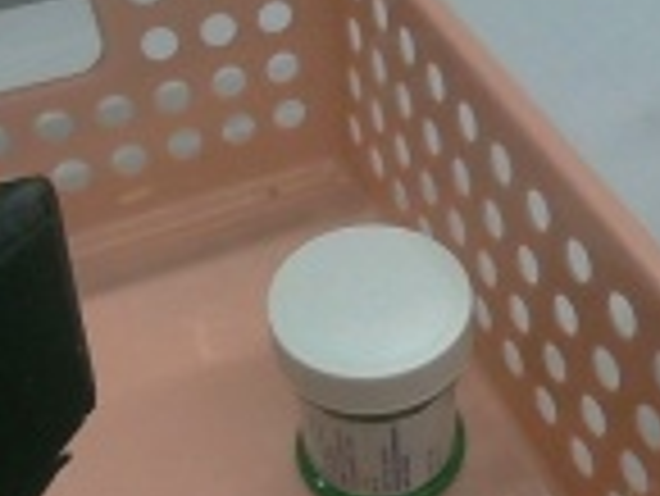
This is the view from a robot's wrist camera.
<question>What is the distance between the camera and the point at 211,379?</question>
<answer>around 0.252 m</answer>
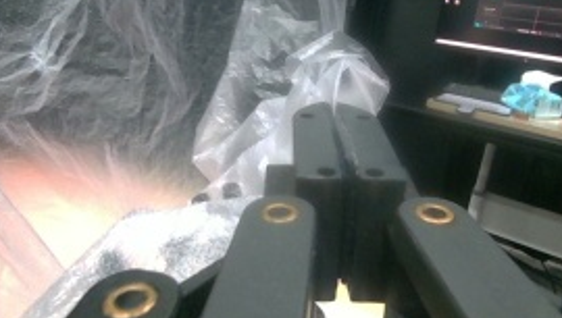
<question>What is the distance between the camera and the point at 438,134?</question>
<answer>around 1.707 m</answer>
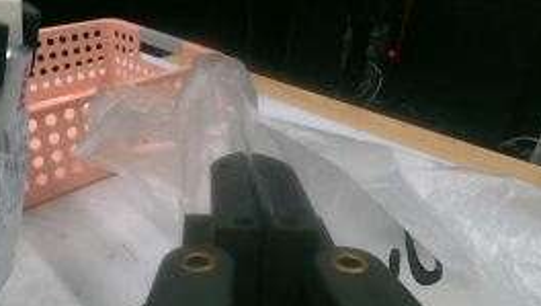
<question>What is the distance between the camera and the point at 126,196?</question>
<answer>around 0.347 m</answer>
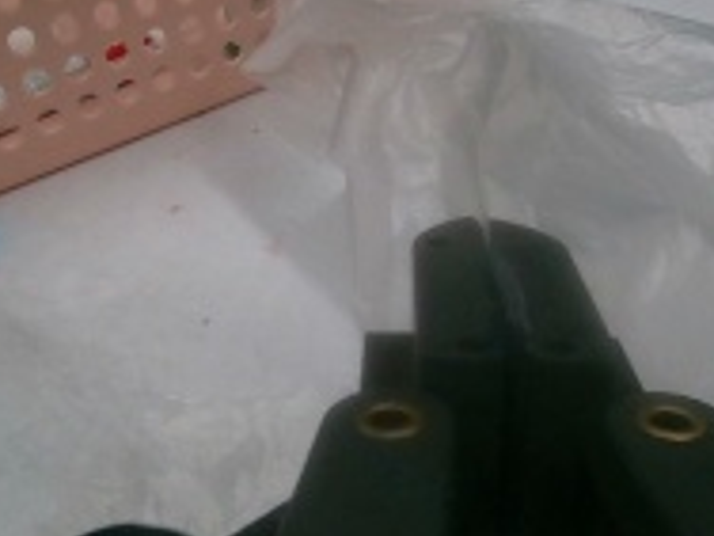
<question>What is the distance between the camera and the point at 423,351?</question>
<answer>around 0.081 m</answer>
